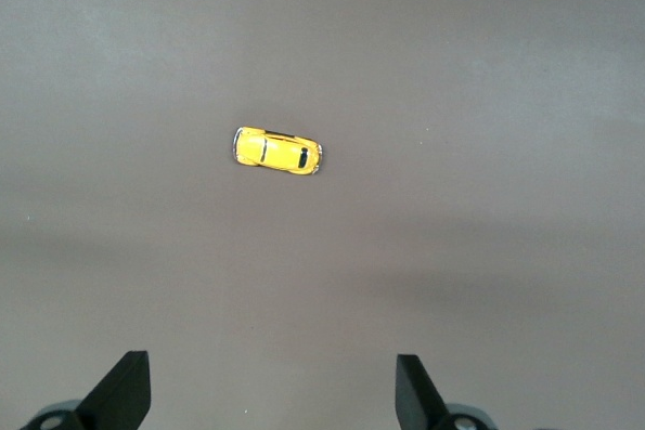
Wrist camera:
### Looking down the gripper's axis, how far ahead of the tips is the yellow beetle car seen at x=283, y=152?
14.5 inches

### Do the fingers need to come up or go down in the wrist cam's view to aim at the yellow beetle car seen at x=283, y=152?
Up

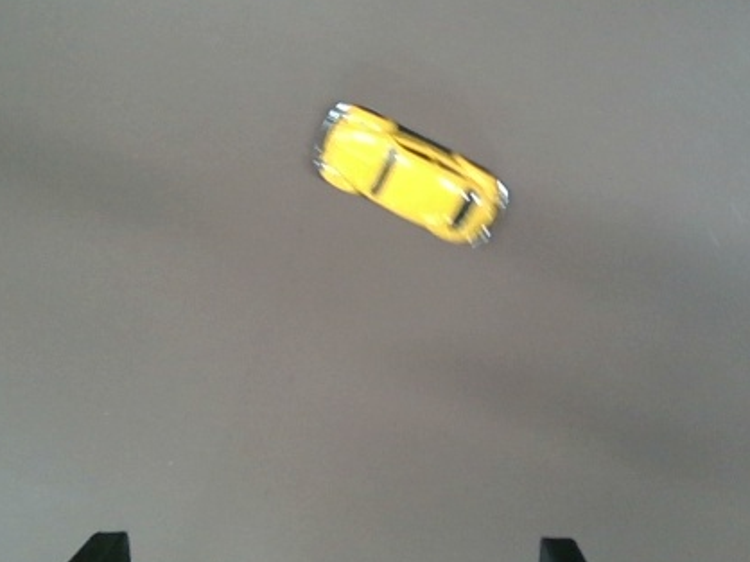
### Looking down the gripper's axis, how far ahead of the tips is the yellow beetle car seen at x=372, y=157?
9.3 inches

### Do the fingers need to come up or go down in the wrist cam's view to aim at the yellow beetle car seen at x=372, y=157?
Up

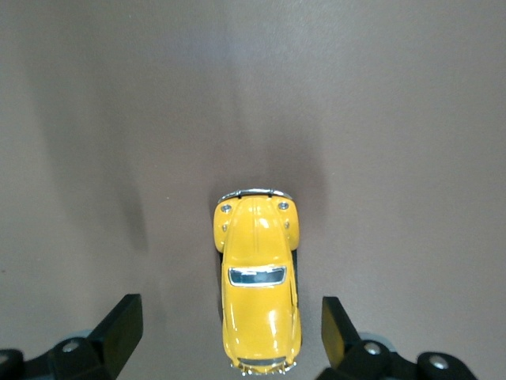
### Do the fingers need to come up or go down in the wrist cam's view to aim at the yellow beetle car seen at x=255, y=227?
Up

